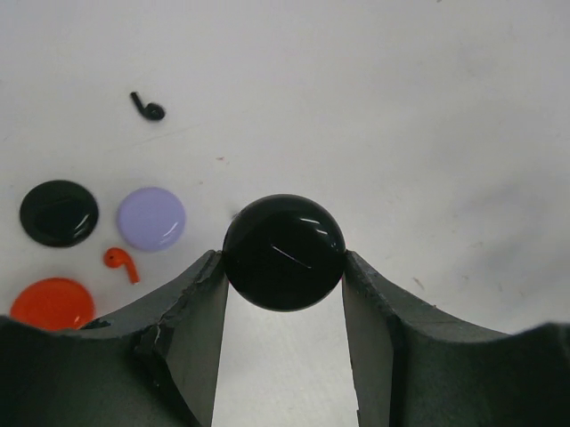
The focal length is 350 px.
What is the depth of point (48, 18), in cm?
28.4
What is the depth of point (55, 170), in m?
0.26
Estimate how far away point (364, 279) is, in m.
0.11
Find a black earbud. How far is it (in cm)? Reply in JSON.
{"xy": [153, 111], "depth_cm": 28.6}
